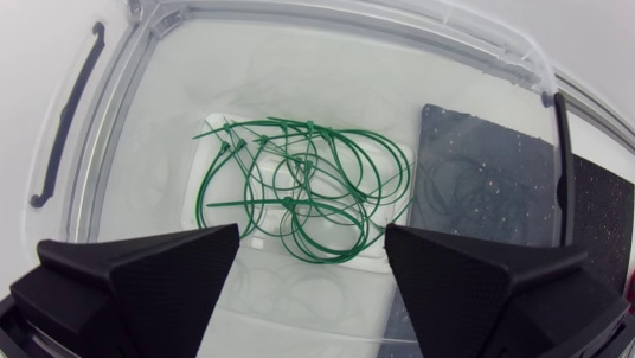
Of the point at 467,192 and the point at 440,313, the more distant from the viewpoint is the point at 467,192.
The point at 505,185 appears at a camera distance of 26 cm.
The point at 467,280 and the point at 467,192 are 24 cm apart.
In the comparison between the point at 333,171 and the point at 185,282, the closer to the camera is the point at 185,282.
